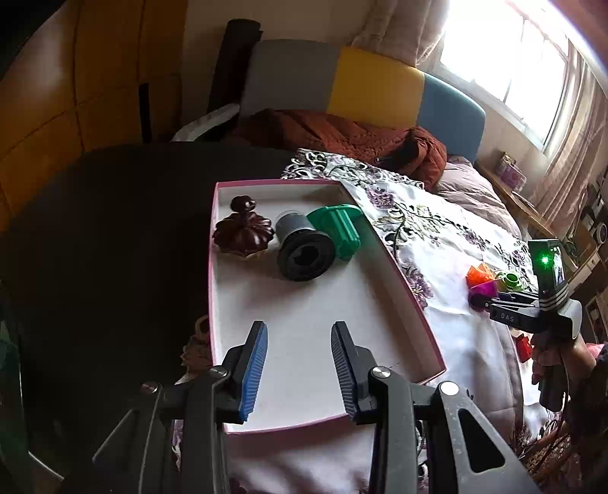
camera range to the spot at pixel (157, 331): 0.180 meters
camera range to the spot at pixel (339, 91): 0.732 meters
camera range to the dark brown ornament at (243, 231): 0.223 meters
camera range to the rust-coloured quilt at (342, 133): 0.692 meters
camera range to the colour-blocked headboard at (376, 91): 0.708 meters
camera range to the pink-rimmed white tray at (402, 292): 0.224 meters
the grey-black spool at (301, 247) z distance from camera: 0.215 meters
